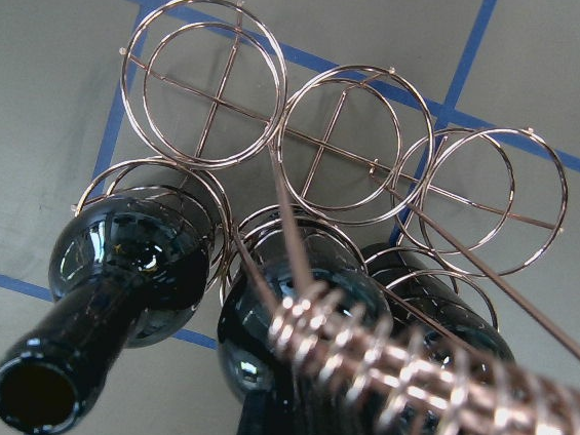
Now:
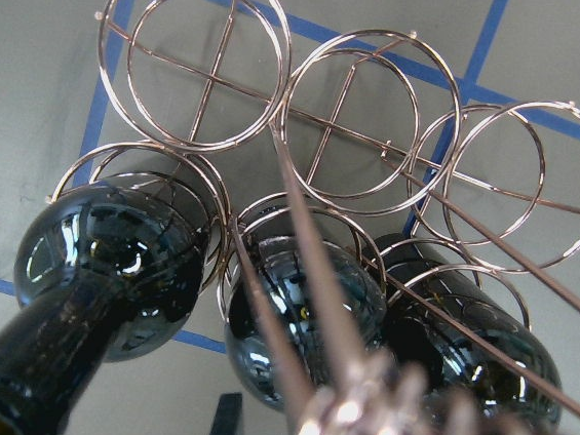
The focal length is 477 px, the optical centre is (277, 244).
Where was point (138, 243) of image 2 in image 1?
[154, 246]
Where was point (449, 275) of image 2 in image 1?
[427, 280]
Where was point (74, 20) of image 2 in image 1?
[94, 47]
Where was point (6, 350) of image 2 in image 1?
[58, 324]
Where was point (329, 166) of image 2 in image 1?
[321, 181]
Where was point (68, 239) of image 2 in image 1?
[95, 242]
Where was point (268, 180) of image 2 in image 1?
[266, 193]
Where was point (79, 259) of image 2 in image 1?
[106, 256]
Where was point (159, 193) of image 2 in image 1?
[171, 203]
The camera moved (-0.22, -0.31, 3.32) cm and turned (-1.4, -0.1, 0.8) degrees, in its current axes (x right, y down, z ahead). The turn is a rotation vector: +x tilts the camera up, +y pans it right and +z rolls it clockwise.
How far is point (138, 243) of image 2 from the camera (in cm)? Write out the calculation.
In image 1: (154, 246)
Lens distortion: small
With the camera's turn undone = (154, 246) rotated by (1.4, 0.1, -0.8) degrees = (155, 236)
Shift in x = 155 - 138 = 17 px
Pixels from centre = 155 - 277 = -122 px
Depth = (focal length · move right - pixels from centre · move ahead) / shift = (477 · (-0.22) - (-122) · 3.32) / 17 = (-104.94 - (-405.04)) / 17 = 300.1 / 17 = 17.7 cm
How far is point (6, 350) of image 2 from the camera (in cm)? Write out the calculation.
In image 1: (58, 324)
Lens distortion: small
With the camera's turn undone = (58, 324) rotated by (1.4, 0.1, -0.8) degrees = (61, 315)
Shift in x = 61 - 6 = 55 px
Pixels from centre = 61 - 277 = -216 px
Depth = (focal length · move right - pixels from centre · move ahead) / shift = (477 · (-0.22) - (-216) · 3.32) / 55 = (-104.94 - (-717.12)) / 55 = 612.18 / 55 = 11.1 cm
